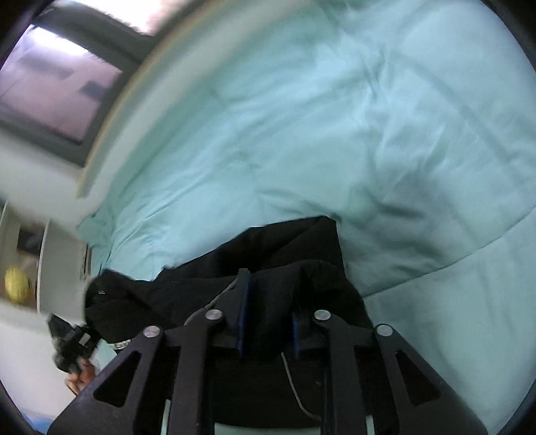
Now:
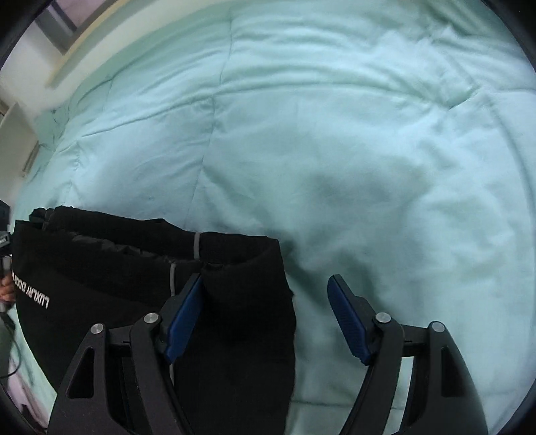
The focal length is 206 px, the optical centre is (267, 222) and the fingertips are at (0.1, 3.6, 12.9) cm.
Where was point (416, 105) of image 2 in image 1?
[356, 91]
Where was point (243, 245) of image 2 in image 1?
[304, 222]
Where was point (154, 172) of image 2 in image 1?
[230, 209]
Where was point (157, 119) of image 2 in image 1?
[211, 180]
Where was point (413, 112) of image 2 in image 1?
[357, 97]
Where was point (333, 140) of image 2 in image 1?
[324, 144]
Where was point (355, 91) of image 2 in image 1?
[320, 108]
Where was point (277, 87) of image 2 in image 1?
[279, 129]
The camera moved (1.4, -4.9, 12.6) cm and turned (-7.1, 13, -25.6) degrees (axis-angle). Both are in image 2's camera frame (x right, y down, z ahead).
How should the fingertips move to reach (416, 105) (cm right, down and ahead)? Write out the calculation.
Same point in image 1: (356, 91)
Lens distortion: too large to triangulate
Depth by eye ≈ 14.0 cm
Right of the camera ≈ 15.1 cm
Down from the camera ≈ -11.9 cm
From the fingertips = (right, down, depth) - fingertips = (15.1, -11.9, 14.0) - (0.1, 3.6, 12.9) = (15.0, -15.5, 1.1) cm
Is that point where the fingertips would close? no
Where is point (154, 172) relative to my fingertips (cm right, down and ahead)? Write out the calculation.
Same point in image 1: (230, 209)
Lens distortion: too large to triangulate
Depth by eye ≈ 20.5 cm
Right of the camera ≈ -12.9 cm
Down from the camera ≈ -5.8 cm
From the fingertips = (right, down, depth) - fingertips = (-12.9, -5.8, 20.5) - (0.1, 3.6, 12.9) = (-13.0, -9.4, 7.6) cm
Is that point where the fingertips would close? no
